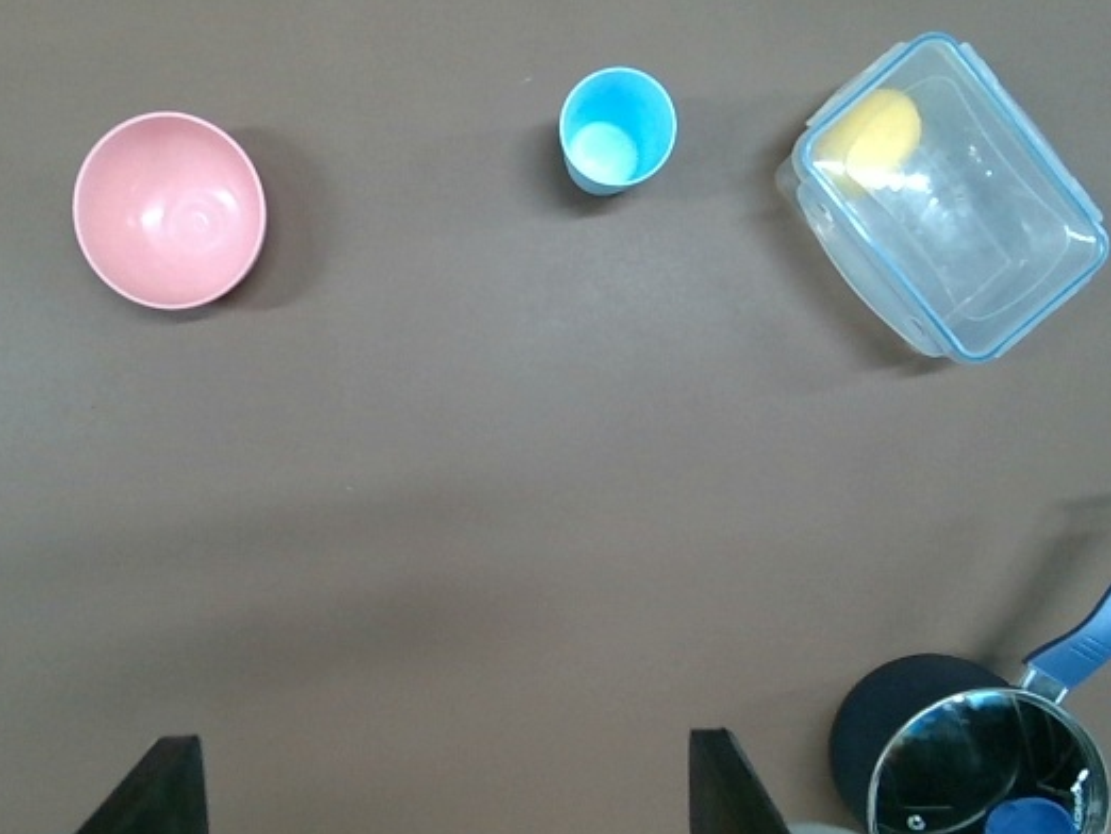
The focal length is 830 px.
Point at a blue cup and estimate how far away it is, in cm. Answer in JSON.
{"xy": [616, 124], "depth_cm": 60.1}
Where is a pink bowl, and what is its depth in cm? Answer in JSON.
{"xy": [171, 215], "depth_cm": 60.5}
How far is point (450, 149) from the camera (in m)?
0.616
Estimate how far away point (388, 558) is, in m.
0.644
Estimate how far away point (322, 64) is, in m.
0.610
